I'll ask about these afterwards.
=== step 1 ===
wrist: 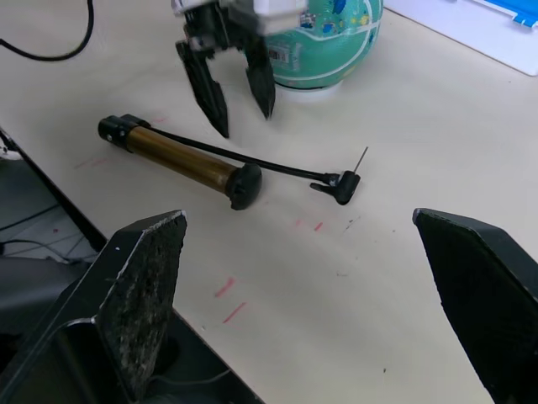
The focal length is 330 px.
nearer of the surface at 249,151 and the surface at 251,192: The surface at 251,192
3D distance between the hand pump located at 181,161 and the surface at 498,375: 12 in
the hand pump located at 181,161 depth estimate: 13 in
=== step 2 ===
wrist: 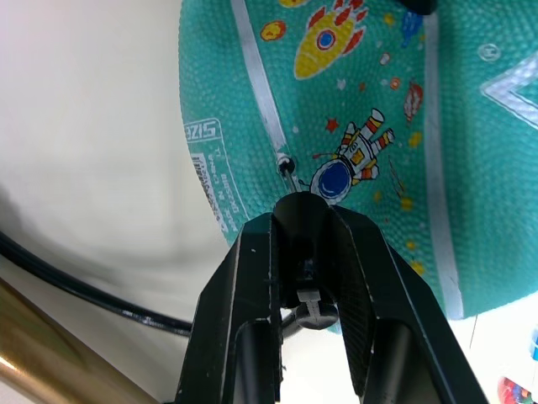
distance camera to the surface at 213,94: 5 in
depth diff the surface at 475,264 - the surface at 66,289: -2 in
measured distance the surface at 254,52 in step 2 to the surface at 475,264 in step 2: 4 in
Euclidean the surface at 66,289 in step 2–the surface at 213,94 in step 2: 5 in
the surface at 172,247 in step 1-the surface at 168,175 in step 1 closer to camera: The surface at 172,247 in step 1
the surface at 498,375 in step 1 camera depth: 3 in
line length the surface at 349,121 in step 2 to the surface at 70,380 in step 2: 6 in
